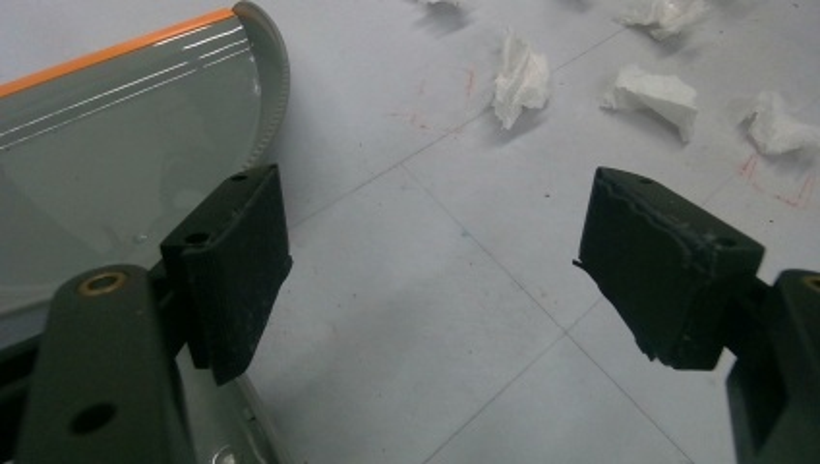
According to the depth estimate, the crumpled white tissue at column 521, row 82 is 7.6 inches from the camera.
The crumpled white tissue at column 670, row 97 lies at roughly 7.4 inches from the camera.
